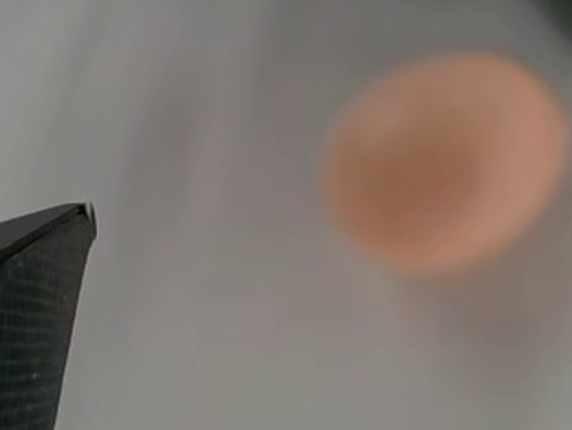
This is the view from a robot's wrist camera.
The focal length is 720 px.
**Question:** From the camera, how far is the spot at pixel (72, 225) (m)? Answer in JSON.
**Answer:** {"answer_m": 0.096}

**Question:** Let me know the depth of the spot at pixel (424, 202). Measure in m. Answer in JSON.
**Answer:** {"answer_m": 0.145}

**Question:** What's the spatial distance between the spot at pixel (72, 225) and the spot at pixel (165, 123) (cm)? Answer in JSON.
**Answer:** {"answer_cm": 10.7}

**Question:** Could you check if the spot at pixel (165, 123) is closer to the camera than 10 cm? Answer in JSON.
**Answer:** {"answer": false}

